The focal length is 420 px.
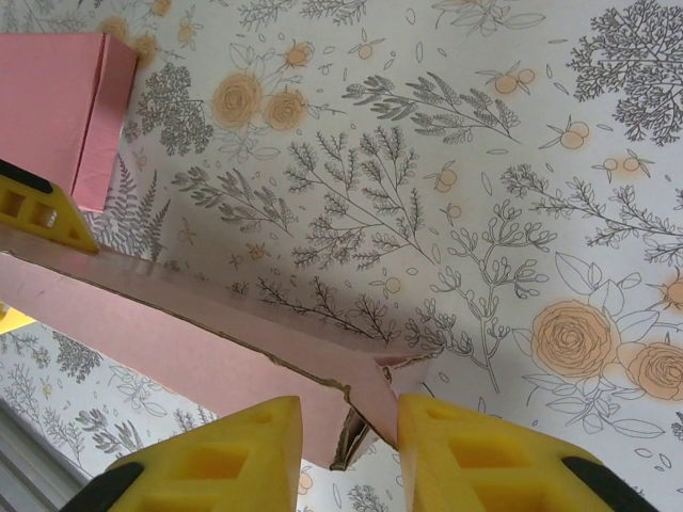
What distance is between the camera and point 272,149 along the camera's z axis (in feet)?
0.924

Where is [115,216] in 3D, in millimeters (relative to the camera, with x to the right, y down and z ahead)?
(-182, -31, 328)

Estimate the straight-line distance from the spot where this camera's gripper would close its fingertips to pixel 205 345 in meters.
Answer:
0.055

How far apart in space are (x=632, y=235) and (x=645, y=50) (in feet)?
0.310

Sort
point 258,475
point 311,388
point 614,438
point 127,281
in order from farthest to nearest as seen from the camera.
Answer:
point 614,438 → point 127,281 → point 311,388 → point 258,475

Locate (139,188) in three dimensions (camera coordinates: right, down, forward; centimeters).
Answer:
(-16.0, -5.2, 32.2)

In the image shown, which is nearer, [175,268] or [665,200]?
[665,200]

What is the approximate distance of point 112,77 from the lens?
313 millimetres

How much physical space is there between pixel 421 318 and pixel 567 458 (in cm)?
17.6

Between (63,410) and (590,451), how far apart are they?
373mm

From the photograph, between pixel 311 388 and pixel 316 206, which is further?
pixel 316 206

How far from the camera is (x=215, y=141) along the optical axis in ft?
0.983

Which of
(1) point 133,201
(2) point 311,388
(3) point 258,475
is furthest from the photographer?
(1) point 133,201

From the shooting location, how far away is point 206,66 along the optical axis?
307 millimetres

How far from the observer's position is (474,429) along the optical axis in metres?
0.072

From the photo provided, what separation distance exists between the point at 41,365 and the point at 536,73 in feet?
1.393

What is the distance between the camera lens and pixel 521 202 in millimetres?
225

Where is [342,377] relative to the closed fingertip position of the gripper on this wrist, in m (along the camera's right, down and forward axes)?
(-0.002, -0.002, 0.023)

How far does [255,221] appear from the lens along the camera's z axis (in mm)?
282

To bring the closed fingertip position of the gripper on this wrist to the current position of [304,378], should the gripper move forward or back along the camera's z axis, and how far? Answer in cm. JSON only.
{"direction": "forward", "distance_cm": 2.1}

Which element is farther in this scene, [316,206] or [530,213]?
[316,206]

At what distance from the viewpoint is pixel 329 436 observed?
0.368 feet

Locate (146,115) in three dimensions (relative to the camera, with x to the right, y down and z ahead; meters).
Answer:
(-0.156, -0.110, 0.325)

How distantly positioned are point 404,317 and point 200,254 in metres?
0.153

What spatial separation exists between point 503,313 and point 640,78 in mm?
138

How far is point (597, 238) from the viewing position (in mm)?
211

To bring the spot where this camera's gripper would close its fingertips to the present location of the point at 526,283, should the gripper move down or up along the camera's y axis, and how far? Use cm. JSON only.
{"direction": "up", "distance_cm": 2.1}
